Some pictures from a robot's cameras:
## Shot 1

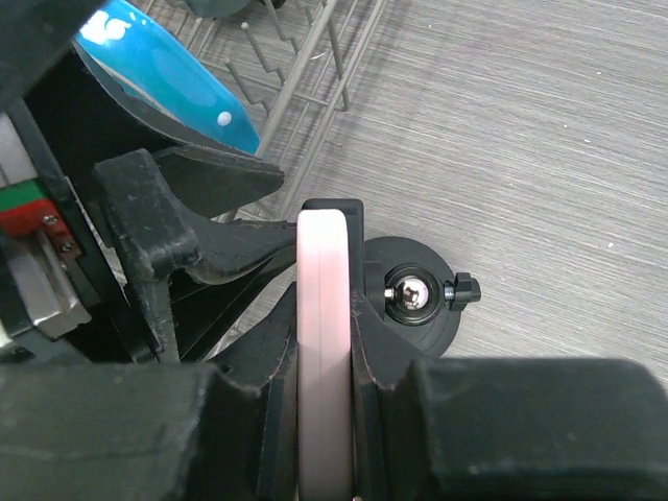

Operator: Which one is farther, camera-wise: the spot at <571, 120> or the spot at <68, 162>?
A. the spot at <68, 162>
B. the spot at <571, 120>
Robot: B
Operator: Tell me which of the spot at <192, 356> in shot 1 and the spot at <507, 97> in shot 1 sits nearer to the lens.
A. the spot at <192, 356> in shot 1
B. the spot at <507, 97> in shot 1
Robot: A
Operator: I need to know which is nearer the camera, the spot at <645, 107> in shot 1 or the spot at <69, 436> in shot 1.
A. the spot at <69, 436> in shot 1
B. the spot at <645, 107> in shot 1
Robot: A
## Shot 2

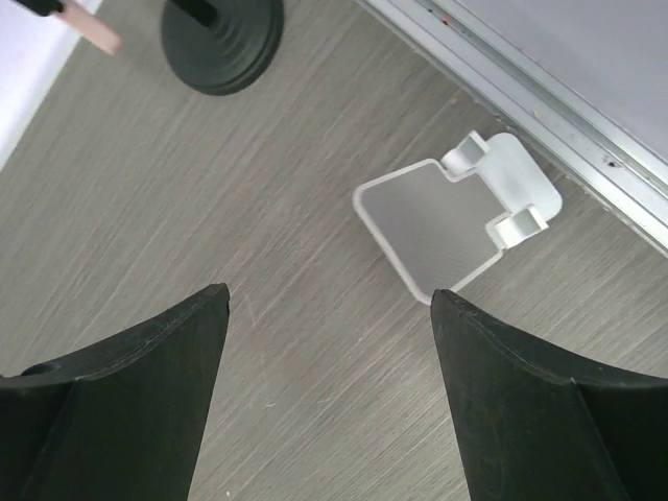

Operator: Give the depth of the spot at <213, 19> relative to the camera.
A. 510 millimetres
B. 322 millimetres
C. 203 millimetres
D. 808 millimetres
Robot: B
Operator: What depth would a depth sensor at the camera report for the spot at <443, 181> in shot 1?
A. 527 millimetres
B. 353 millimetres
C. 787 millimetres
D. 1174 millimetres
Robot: B
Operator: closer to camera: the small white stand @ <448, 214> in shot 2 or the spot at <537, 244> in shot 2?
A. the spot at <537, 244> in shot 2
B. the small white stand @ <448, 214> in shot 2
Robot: B
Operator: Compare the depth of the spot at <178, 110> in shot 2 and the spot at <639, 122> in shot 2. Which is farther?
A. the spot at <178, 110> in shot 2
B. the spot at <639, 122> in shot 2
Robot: A
